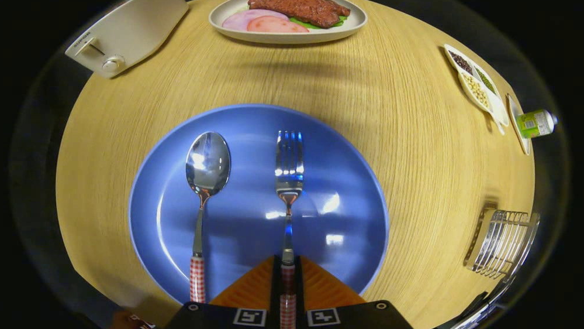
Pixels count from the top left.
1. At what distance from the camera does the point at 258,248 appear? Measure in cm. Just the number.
14.1
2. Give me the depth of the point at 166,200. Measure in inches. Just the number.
5.4
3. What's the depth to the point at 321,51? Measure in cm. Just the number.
17.3
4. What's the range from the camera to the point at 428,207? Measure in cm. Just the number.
15.1
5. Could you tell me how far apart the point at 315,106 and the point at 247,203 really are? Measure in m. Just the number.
0.112
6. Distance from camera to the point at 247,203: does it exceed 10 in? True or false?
false
